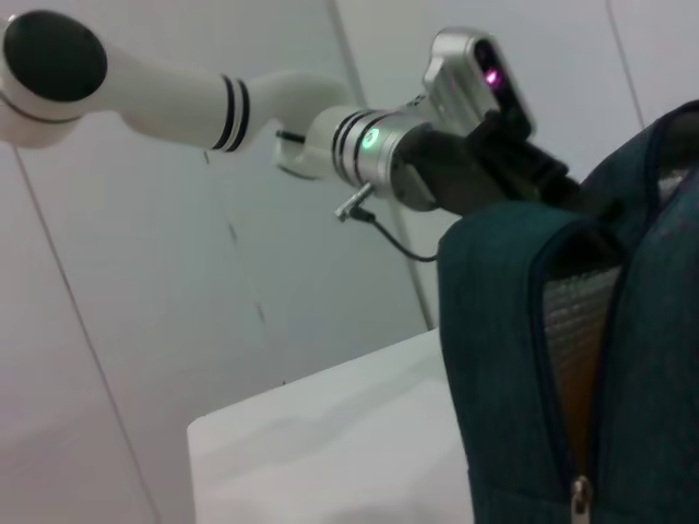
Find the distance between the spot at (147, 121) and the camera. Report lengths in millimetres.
About 395 millimetres

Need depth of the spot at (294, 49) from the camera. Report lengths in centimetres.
About 141.5 centimetres

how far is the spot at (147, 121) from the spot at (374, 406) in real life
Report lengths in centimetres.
About 28.1 centimetres

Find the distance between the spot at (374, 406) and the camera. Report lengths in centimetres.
About 53.7 centimetres

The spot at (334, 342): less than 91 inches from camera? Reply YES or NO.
YES

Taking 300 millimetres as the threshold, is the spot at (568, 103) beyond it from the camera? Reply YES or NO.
YES

